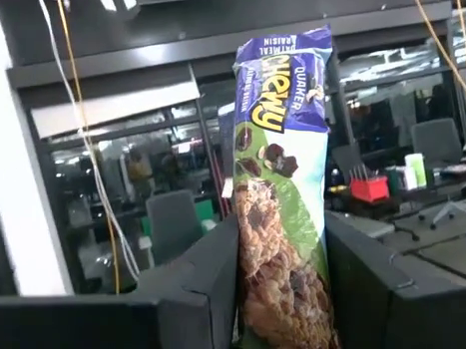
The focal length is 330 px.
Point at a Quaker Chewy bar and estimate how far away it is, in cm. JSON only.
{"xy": [279, 65], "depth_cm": 10.8}
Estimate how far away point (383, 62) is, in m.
3.644
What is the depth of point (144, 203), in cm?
326.4
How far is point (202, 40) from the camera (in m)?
2.989
